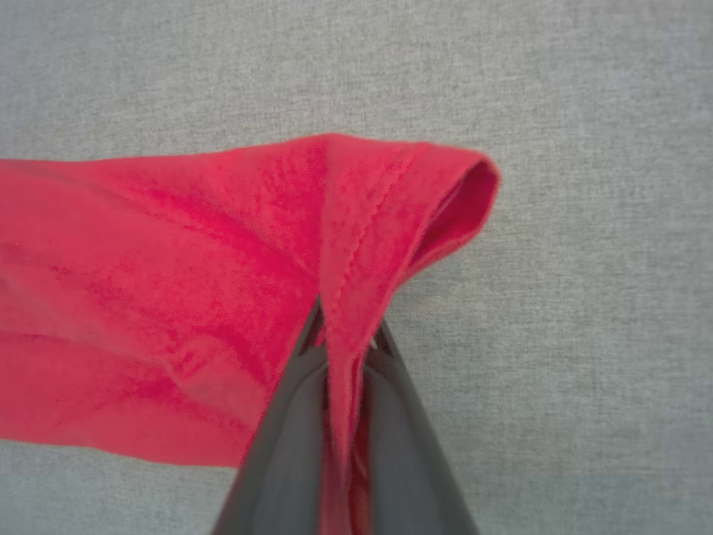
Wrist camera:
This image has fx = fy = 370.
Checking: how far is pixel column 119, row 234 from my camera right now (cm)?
15.1
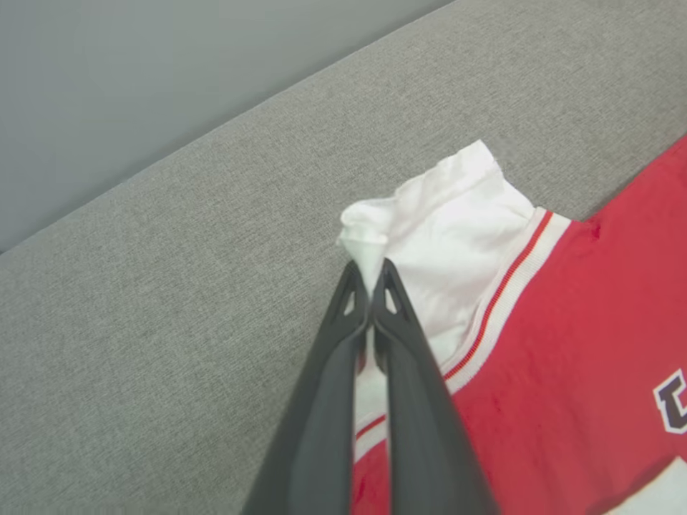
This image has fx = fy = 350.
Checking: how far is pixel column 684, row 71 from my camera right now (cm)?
22.0
